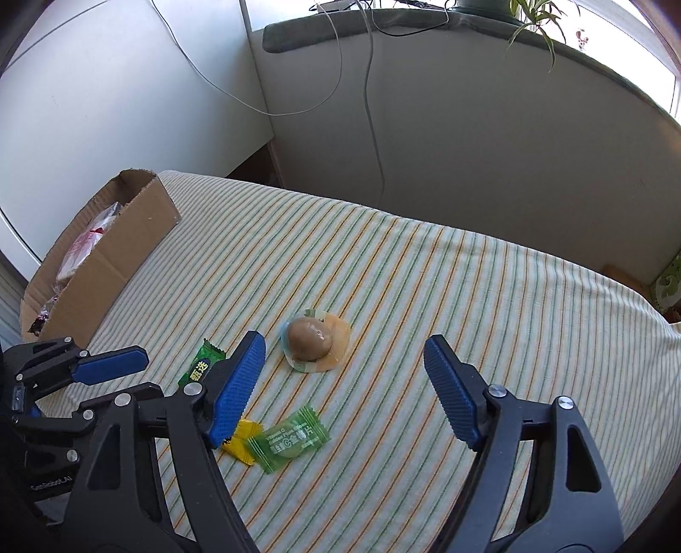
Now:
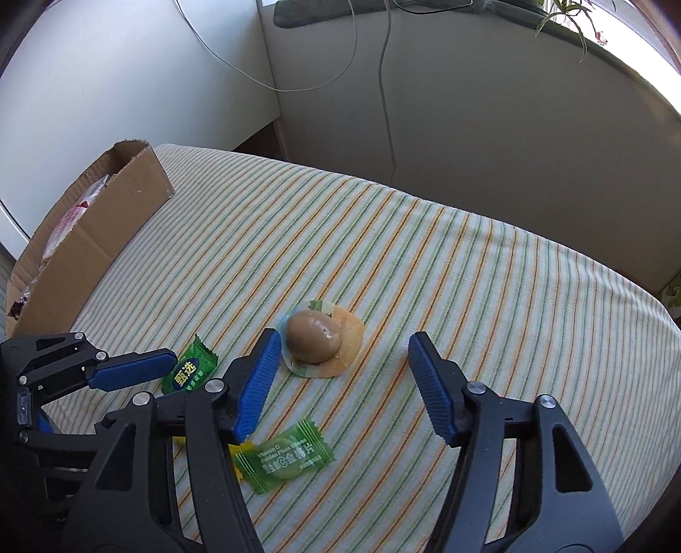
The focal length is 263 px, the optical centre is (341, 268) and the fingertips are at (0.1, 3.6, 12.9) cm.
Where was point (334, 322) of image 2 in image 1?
[325, 326]
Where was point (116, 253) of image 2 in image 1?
[131, 274]
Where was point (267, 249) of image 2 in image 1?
[268, 267]
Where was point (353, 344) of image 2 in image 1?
[341, 344]
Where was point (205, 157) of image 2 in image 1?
[207, 184]
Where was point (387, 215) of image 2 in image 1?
[369, 234]
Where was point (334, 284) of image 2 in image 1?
[326, 295]
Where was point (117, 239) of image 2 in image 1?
[131, 261]
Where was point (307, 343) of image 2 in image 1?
[304, 344]
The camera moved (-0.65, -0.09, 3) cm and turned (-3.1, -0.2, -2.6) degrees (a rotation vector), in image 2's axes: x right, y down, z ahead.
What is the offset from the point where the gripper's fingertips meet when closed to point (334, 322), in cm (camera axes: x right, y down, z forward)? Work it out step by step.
Match in image 1: (325, 326)
Lens distortion: small
Corrected for the turn = (325, 326) rotated by (3.1, 0.2, 2.6) degrees = (324, 310)
Disparity in y = 310 − 322 = -12 px
Pixels from centre = 310 − 268 = 42 px
Depth = (focal length × move down − pixels from centre × move ahead) / disparity = (263 × (-0.09) − 42 × 3) / (-12) = (-23.67 − 126) / (-12) = -149.67 / (-12) = 12.5 cm
Right of the camera = (x − centre x) × depth / focal length = (334 − 341) × 12.5 / 263 = -0.3 cm
Down from the camera = (y − centre y) × depth / focal length = (322 − 268) × 12.5 / 263 = 2.6 cm
Offset = (right, down, depth) − fingertips = (-0.3, 2.6, 12.5) − (0.1, 3.6, 12.9) = (-0.4, -1.0, -0.4) cm
Between the fingers? maybe
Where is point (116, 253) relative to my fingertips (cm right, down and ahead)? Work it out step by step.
Match in image 1: (131, 274)
Lens distortion: too large to triangulate
Depth ≈ 18.1 cm
Right of the camera ≈ -21.4 cm
Down from the camera ≈ -1.4 cm
Offset = (right, down, depth) − fingertips = (-21.4, -1.4, 18.1) − (0.1, 3.6, 12.9) = (-21.5, -5.0, 5.2) cm
Between the fingers? no
